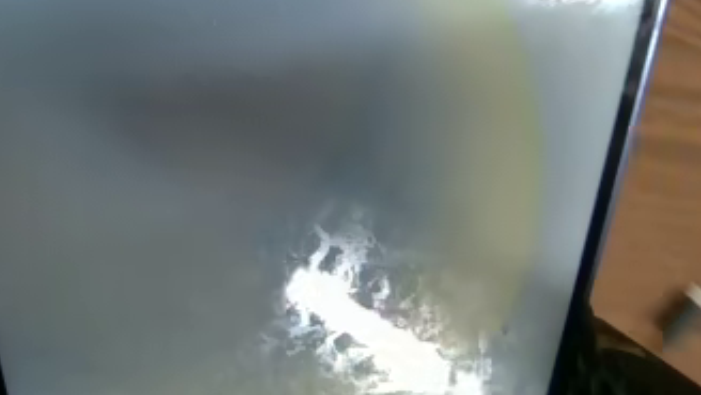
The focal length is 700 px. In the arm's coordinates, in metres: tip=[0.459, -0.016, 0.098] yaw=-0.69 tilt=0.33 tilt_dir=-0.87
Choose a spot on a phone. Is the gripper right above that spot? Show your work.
Phone: pixel (268, 80)
Going straight down, the gripper lands at: (281, 347)
Error right in the image ≈ -0.003 m
Error up in the image ≈ 0.043 m
Image right, in the arm's axes = (cos(yaw), sin(yaw)) = (cos(-0.69), sin(-0.69)) = (0.771, -0.637)
Image up, in the arm's axes = (-sin(yaw), cos(yaw)) = (0.637, 0.771)
Move = error right * image right + error up * image up = -0.003 * (0.771, -0.637) + 0.043 * (0.637, 0.771) = (0.025, 0.035) m
Goal = tip + move = (0.459, -0.016) + (0.025, 0.035) = (0.484, 0.019) m
Distance to move = sqrt(0.025^2 + 0.035^2) = 0.043 m
Lined up (within 0.02 m)? 0.043 >= 0.02, so no
